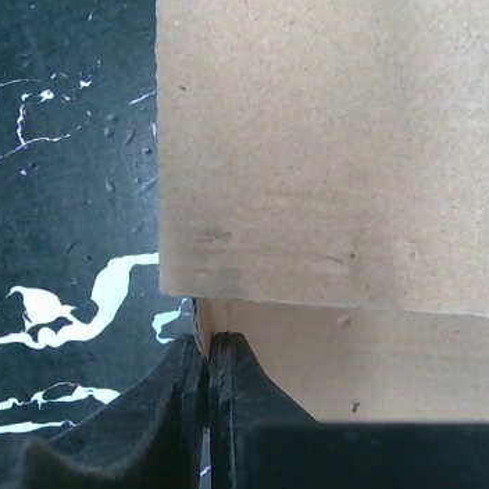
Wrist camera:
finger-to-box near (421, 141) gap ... 3 inches.
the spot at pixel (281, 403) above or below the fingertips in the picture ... Below.
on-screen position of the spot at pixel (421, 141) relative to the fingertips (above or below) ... Above.
